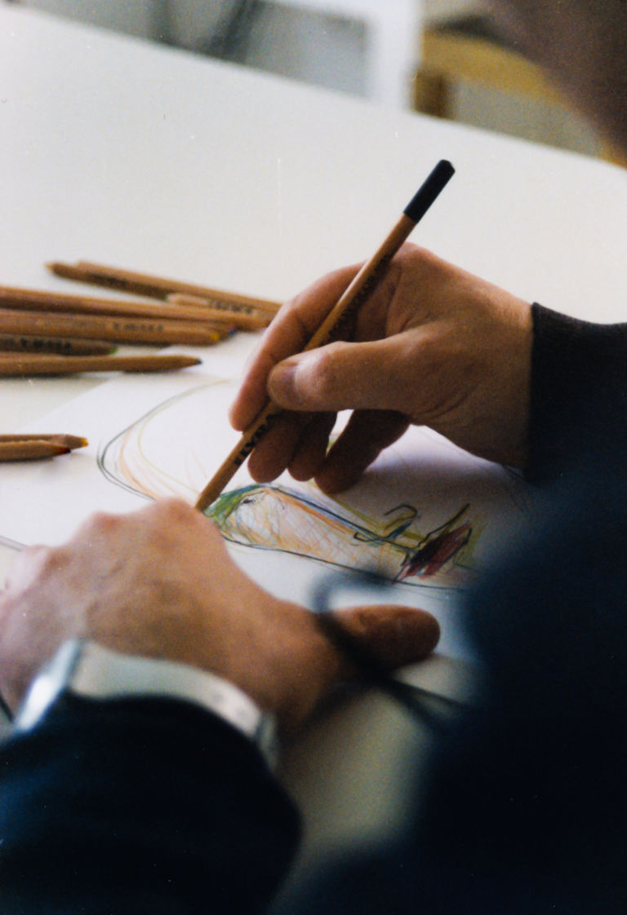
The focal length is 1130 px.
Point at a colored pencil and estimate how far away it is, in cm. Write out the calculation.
Position in the image: (335, 321)
Opposite edges: (198, 508), (451, 165)
Span in the image = sqrt((451 - 198)**2 + (508 - 165)**2) = 426 px
Actual span ~ 16.2 cm
Distance from the camera = focal length * actual span / span in the image = 1130 * 16.2 / 426 = 43.0 cm
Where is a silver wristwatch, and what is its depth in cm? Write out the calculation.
Position in the image: (142, 682)
Opposite edges: (39, 673), (273, 717)
Span in the image = sqrt((273 - 39)**2 + (717 - 673)**2) = 238 px
Actual span ~ 7.5 cm
Distance from the camera = focal length * actual span / span in the image = 1130 * 7.5 / 238 = 35.6 cm
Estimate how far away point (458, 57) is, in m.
0.459
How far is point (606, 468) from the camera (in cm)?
42.7
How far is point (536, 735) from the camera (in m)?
0.365
